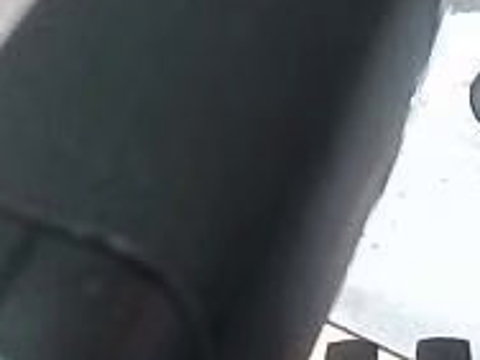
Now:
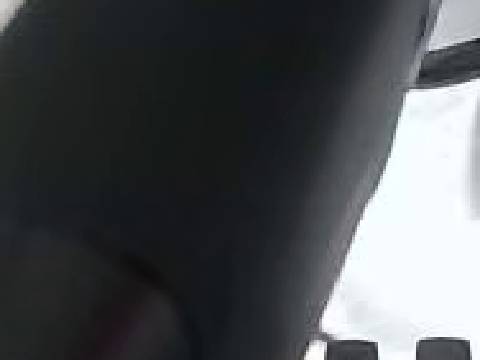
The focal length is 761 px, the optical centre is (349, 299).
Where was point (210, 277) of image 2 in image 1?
on the gripper
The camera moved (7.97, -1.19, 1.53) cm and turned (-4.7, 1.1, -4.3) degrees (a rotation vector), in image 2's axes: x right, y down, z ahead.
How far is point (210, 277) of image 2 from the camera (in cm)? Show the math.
In image 1: it moves with the camera, so can't triangulate
Depth ≈ 5.4 cm
